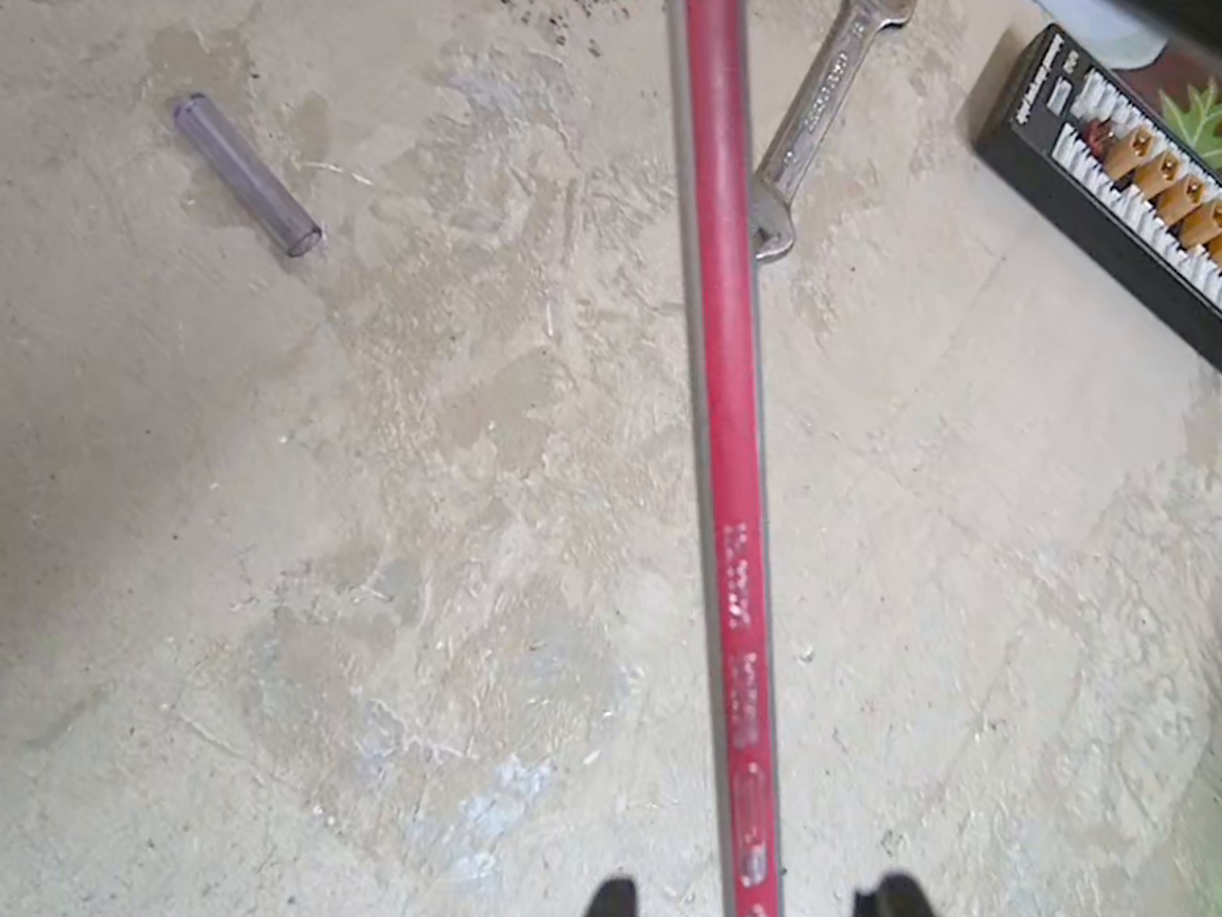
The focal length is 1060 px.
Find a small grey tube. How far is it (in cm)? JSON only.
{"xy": [200, 120], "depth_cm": 27.4}
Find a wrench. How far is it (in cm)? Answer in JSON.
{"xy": [873, 14], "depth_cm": 40.7}
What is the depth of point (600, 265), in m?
0.318
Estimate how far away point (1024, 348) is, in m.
0.382
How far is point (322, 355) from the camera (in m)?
0.273
